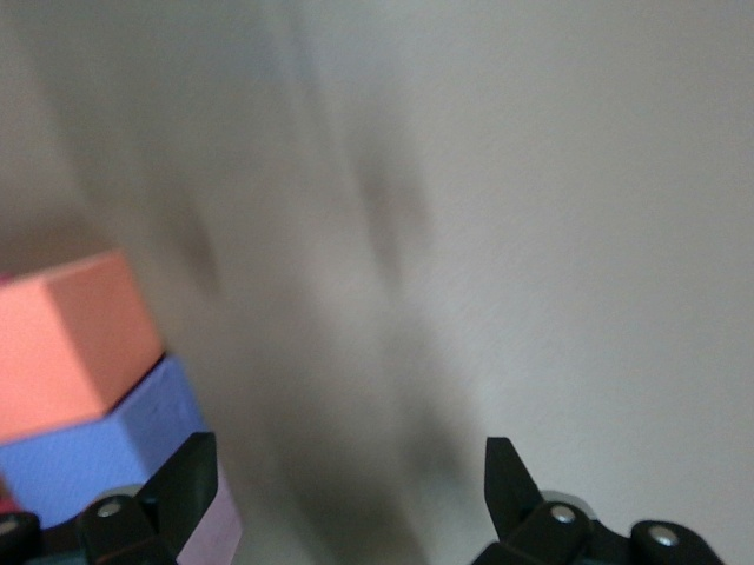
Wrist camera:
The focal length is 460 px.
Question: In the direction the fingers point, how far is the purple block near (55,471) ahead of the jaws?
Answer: 2.8 cm

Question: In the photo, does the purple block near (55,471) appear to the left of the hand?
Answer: Yep

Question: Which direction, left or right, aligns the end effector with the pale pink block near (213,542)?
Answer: Left

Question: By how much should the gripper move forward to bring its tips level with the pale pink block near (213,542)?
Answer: 6.8 cm

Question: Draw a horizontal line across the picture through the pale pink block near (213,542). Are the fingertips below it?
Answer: Nope

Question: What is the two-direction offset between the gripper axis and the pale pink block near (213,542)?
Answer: Left: 7.8 cm, down: 7.9 cm

